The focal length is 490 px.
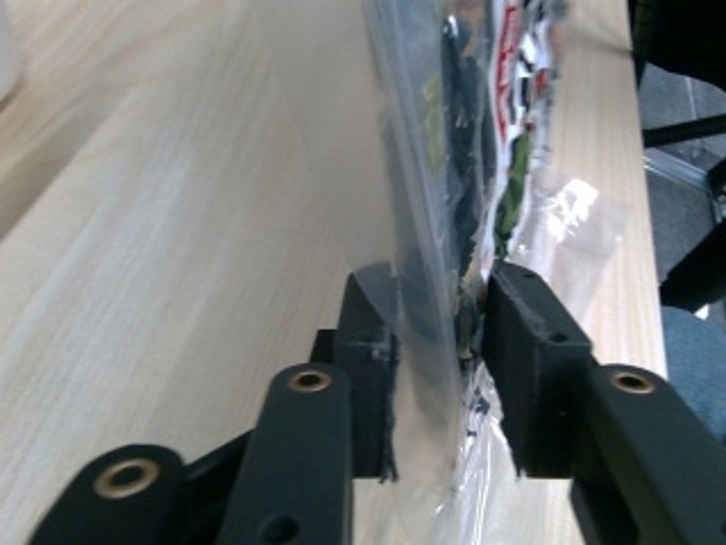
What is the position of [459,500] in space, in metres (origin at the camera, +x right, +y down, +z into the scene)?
(0.030, 0.071, 0.151)

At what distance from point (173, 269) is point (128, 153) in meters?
0.051

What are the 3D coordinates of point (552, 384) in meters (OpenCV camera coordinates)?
(0.029, 0.017, 0.073)

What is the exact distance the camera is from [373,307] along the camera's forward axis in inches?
3.50

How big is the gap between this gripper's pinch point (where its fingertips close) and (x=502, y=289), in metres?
0.024

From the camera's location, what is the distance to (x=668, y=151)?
1.425m

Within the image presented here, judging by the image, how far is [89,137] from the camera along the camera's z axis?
0.185 metres

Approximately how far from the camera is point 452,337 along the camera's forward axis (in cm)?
9.0

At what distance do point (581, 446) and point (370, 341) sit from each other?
36 mm

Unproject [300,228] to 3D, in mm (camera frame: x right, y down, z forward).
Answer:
(-23, -17, 188)

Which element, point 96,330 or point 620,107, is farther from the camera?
point 620,107

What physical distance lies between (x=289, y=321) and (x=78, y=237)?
7.3cm

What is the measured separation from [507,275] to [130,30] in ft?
0.663

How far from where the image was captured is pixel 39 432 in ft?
0.451

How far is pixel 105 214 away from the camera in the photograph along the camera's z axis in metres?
0.172

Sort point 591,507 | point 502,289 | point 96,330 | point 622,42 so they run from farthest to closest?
point 622,42 → point 96,330 → point 502,289 → point 591,507

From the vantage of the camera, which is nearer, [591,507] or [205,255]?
[591,507]

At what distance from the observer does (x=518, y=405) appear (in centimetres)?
8.0

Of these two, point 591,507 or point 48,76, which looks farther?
point 48,76

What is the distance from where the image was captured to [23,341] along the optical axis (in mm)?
147

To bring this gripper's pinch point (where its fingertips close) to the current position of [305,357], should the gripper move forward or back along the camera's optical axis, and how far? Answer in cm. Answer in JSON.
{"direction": "forward", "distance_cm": 5.2}

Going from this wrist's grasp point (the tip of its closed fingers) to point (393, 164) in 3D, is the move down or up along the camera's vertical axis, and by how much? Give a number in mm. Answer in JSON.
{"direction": "up", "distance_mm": 24}

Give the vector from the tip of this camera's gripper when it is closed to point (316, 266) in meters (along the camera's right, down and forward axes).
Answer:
(-0.034, -0.010, 0.069)

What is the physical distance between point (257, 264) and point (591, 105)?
0.215 m

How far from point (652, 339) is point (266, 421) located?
196 millimetres

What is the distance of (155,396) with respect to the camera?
0.149 metres

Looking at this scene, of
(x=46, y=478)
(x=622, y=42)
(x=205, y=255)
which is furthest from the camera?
(x=622, y=42)
